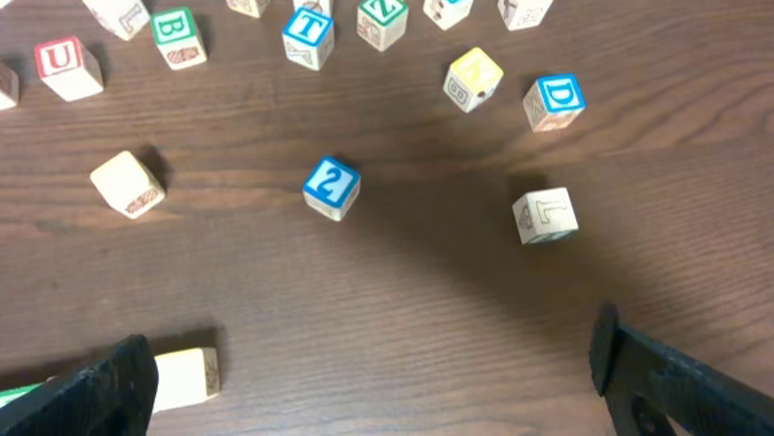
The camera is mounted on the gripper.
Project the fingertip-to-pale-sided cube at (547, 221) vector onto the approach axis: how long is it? 19.1cm
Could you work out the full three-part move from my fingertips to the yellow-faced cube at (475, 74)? 7.8cm right, 3.1cm up, 26.7cm forward
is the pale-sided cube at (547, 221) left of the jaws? no
